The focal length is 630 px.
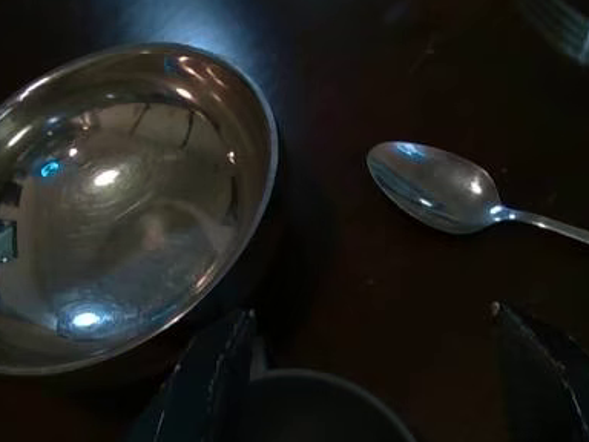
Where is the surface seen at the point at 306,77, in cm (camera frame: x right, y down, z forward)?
(0.7, -8.5, 38.3)

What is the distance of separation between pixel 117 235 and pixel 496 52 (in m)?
0.23

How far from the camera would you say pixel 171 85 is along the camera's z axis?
0.33 metres

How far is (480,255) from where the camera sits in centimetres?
28.7

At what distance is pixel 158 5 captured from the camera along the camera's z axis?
0.47 m

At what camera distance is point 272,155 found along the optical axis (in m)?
0.27

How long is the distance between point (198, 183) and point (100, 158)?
57 mm

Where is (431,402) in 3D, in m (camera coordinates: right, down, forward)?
(0.057, 0.076, 0.257)

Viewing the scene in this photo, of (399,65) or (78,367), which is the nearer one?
(78,367)

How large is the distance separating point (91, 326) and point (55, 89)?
0.13 metres

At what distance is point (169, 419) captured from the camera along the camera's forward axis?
3.01 inches

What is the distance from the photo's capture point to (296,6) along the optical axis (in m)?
0.42

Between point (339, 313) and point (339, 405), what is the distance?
0.07m

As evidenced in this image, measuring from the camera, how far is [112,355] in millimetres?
236

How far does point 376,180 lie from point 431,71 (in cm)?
8.6

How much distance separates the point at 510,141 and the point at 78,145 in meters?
0.22

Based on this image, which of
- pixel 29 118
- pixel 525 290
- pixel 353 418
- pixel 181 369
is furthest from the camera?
pixel 29 118

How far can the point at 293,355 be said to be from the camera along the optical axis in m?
0.28

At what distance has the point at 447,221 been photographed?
0.29 metres

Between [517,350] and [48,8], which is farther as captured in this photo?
[48,8]

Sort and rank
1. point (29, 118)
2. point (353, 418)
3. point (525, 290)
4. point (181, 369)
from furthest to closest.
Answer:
point (29, 118)
point (525, 290)
point (353, 418)
point (181, 369)

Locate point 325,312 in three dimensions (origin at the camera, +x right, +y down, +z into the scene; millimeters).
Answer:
(15, 43, 293)

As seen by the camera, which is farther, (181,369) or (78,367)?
(78,367)
